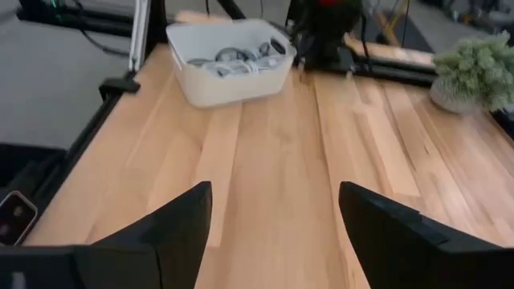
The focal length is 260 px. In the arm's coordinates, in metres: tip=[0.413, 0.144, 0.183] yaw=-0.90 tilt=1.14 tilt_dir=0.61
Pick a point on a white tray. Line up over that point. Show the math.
White tray: at (229, 84)
Where the gripper would land: below the image
Offset right in the image ~ -0.034 m
Offset up in the image ~ 0.290 m
Image right, in the arm's axes = (cos(yaw), sin(yaw)) = (cos(-0.90), sin(-0.90)) = (0.622, -0.783)
Image up, in the arm's axes = (-sin(yaw), cos(yaw)) = (0.783, 0.622)
Move = offset right * image right + offset up * image up = -0.034 * (0.622, -0.783) + 0.290 * (0.783, 0.622) = (0.206, 0.207) m
New position = tip + move = (0.413, 0.144) + (0.206, 0.207) = (0.619, 0.351) m
Distance to move = sqrt(0.206**2 + 0.207**2) = 0.292 m
Lined up before moving (within 0.02 m)? 0.292 >= 0.02, so no
